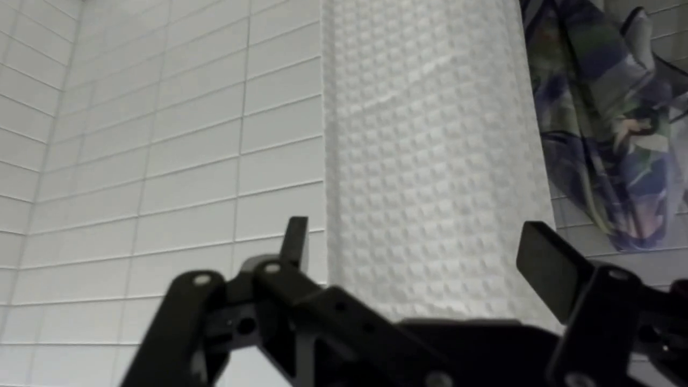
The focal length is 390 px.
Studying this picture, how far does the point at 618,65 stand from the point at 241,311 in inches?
41.34

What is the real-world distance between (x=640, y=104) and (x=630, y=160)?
0.404 ft

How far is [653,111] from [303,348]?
1030mm

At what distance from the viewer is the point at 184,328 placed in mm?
89

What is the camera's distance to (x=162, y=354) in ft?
0.267

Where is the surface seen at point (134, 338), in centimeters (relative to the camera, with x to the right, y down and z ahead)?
(-31.6, 21.5, 58.8)

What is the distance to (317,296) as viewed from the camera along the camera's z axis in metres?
0.095

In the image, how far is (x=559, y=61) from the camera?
0.939 m

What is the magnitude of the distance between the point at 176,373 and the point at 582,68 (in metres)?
1.076

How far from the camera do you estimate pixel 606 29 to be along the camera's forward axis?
891 millimetres

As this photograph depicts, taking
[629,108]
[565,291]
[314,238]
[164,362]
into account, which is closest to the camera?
[164,362]

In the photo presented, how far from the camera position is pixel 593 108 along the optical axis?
0.914 meters

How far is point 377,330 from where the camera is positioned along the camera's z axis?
3.30 inches

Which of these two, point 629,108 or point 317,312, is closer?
point 317,312

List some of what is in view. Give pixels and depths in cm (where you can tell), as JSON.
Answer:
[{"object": "curtain", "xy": [430, 150]}, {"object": "colourful patterned cloth", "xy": [618, 123], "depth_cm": 86.5}]

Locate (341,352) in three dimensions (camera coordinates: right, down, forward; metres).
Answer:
(-0.001, 0.033, 0.083)

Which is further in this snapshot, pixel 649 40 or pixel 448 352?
pixel 649 40

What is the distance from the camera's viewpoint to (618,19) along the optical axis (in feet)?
2.974
